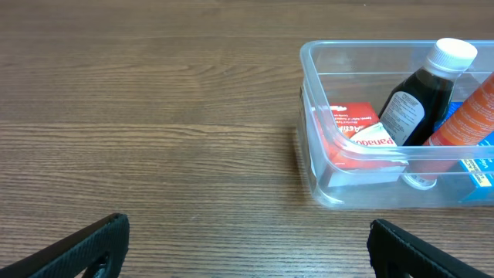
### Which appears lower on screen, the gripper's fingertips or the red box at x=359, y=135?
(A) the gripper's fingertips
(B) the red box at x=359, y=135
A

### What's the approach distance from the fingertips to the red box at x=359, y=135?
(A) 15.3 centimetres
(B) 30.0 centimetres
A

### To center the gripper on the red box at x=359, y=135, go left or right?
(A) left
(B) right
B

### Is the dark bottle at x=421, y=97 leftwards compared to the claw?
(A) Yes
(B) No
B

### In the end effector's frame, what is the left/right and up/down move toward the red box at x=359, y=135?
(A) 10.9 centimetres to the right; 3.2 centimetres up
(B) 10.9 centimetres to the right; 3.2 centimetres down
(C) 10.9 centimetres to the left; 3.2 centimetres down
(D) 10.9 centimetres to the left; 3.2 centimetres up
B

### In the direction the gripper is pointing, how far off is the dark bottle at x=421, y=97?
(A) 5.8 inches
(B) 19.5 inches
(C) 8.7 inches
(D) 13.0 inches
A

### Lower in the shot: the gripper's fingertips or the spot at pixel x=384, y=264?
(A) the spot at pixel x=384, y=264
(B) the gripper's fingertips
A

